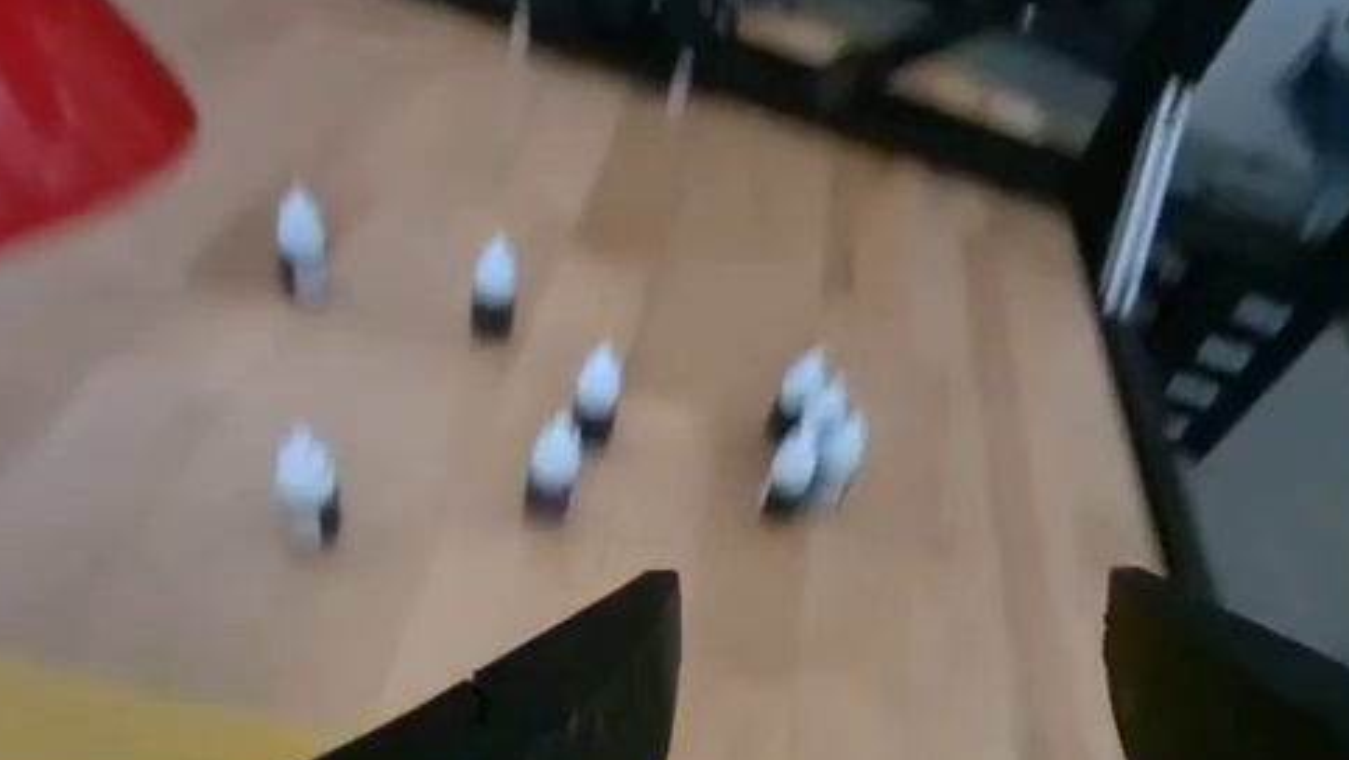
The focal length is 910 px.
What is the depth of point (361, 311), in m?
0.40
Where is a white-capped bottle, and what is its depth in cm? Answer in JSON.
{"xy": [498, 266], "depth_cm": 39.0}
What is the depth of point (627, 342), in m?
0.44
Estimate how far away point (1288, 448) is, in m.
2.10
